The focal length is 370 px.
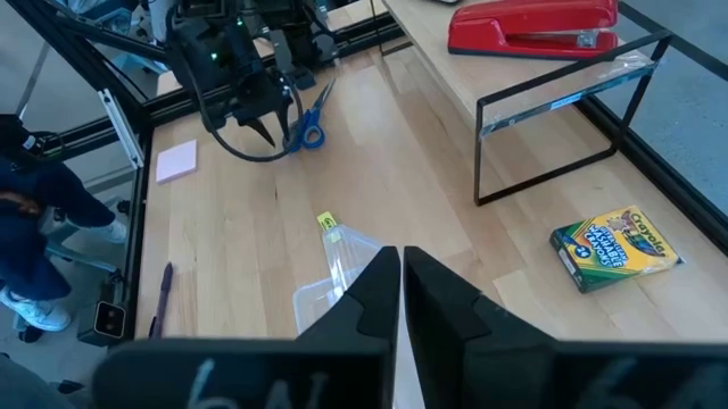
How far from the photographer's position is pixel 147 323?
51.0cm

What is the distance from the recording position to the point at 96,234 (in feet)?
5.51

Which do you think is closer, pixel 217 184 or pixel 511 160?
pixel 511 160

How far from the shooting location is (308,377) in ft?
0.12

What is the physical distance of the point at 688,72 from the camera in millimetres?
1571

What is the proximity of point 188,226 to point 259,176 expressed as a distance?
0.14m

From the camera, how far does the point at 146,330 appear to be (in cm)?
50.3

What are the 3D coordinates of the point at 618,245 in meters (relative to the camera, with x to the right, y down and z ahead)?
(0.289, 0.047, 0.405)

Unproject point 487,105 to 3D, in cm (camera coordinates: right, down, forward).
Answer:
(12.8, -9.8, 36.4)

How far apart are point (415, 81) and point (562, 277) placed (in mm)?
416

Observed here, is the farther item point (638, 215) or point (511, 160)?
point (511, 160)

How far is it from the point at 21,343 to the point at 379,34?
1896 mm

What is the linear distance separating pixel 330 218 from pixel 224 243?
167 millimetres

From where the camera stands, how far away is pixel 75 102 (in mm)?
2381

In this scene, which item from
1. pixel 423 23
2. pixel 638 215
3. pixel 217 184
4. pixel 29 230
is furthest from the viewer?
pixel 29 230

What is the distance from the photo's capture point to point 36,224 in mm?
1287

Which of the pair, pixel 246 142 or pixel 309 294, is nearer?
pixel 309 294

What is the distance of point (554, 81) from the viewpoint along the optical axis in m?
0.40

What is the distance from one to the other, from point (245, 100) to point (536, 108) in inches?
14.91

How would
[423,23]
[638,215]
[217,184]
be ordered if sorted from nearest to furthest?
[638,215]
[423,23]
[217,184]

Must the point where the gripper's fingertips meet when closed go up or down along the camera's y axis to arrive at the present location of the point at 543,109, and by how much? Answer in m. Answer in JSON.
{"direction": "up", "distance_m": 0.119}

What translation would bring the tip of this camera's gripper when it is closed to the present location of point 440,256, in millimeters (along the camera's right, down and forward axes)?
(95, 49, 365)

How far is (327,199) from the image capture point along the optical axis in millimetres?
563

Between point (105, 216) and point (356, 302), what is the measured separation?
1891mm

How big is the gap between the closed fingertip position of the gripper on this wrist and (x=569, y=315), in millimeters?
383

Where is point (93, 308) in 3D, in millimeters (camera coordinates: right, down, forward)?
(-344, 137, 476)

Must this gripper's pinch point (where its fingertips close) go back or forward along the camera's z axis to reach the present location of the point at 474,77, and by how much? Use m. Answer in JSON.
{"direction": "forward", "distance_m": 0.321}
